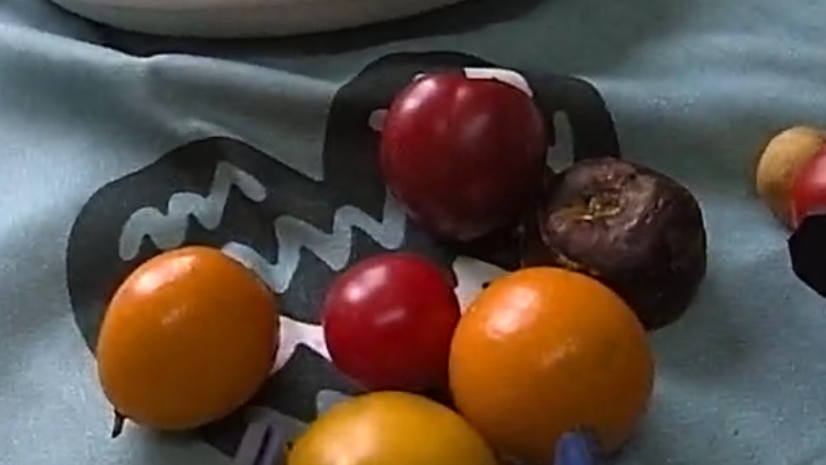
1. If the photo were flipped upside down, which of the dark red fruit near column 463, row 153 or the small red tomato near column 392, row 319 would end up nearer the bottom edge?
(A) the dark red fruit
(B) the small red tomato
A
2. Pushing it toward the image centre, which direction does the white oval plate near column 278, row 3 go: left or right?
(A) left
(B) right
B
